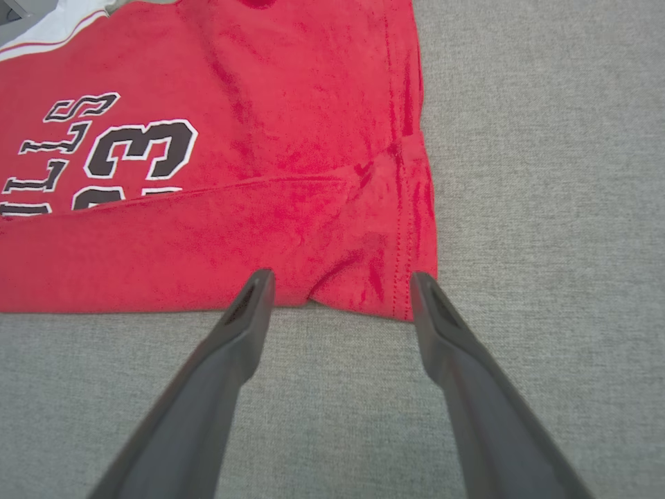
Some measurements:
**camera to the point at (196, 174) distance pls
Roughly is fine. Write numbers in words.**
Twenty centimetres

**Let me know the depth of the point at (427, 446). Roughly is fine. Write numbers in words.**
Fourteen centimetres

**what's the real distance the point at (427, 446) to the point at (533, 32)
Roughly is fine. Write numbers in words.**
Twenty-three centimetres

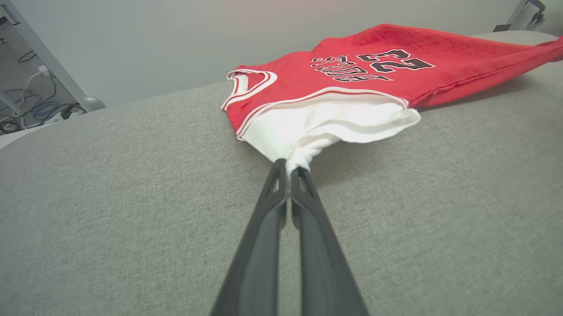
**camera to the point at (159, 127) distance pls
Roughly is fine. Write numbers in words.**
Twenty-five centimetres

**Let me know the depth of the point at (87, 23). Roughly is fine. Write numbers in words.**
Thirty-nine centimetres

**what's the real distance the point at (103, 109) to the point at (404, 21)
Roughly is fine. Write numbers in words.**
Sixty-seven centimetres

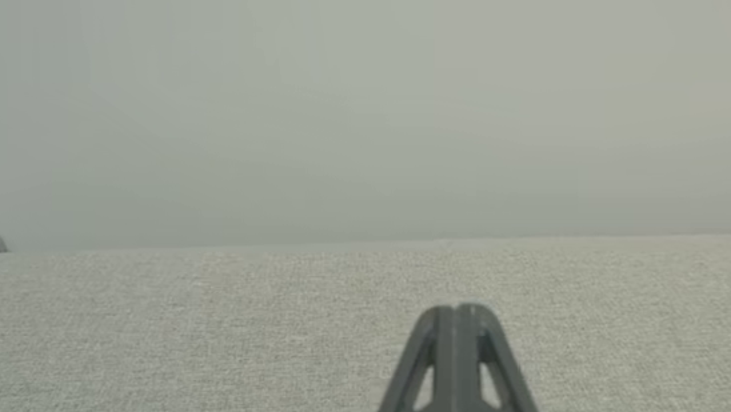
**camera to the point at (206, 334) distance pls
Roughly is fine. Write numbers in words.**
Thirty-five centimetres

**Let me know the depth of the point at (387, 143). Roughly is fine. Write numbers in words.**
Sixty-six centimetres

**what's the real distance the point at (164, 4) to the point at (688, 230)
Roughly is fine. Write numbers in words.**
Fifty-seven centimetres

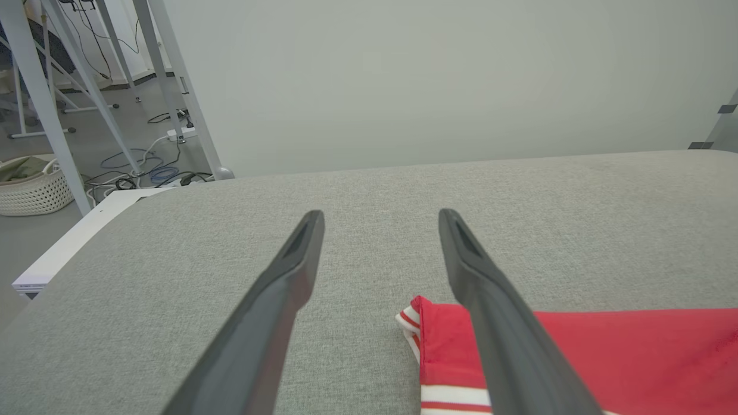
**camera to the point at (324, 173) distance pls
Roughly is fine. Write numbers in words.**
Forty-four centimetres

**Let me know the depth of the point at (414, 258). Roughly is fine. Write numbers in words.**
Twenty-eight centimetres

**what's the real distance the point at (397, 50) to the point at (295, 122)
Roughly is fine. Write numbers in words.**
Twenty-six centimetres

